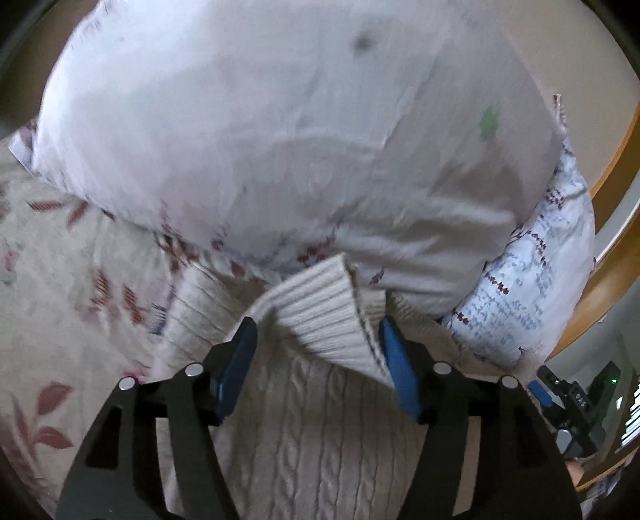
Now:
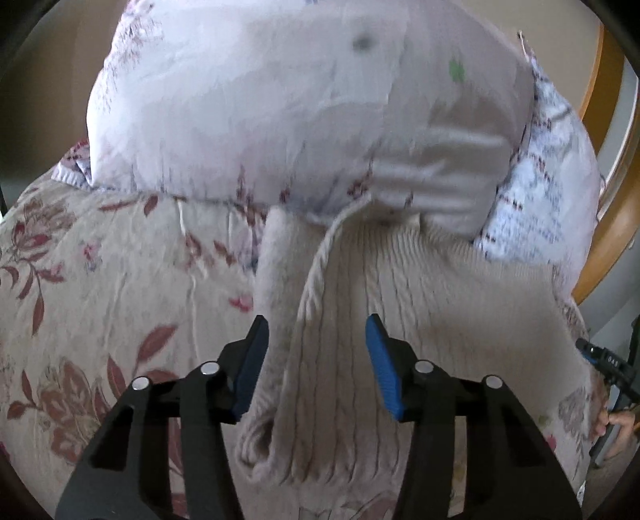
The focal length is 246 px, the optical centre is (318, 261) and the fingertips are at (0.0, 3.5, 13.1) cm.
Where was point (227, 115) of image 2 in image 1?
[152, 127]
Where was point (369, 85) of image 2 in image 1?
[361, 118]
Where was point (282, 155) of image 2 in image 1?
[214, 196]
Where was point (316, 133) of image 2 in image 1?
[264, 174]
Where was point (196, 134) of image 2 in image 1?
[116, 147]
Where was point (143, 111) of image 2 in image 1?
[76, 102]
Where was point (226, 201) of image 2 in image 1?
[154, 230]
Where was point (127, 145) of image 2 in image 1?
[58, 139]
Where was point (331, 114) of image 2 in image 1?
[291, 152]
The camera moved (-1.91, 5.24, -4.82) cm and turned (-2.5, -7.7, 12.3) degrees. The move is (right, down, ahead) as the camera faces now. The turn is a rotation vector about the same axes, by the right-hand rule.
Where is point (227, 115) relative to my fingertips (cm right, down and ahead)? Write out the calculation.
In image 1: (152, 127)
Lens distortion: too large to triangulate
Depth ~ 15.0 cm
Right of the camera ~ -6.8 cm
Down from the camera ~ -10.8 cm
Offset = (right, down, depth) - fingertips = (-6.8, -10.8, 15.0) - (0.0, 3.5, 13.1) = (-6.8, -14.3, 1.9) cm
Between the fingers? no
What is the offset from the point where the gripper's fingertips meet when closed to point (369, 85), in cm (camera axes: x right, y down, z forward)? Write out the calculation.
In image 1: (361, 118)
Lens distortion: too large to triangulate
Depth ~ 14.8 cm
Right of the camera ~ 3.8 cm
Down from the camera ~ -13.2 cm
Offset = (right, down, depth) - fingertips = (3.8, -13.2, 14.8) - (0.0, 3.5, 13.1) = (3.8, -16.7, 1.7) cm
Between the fingers? no
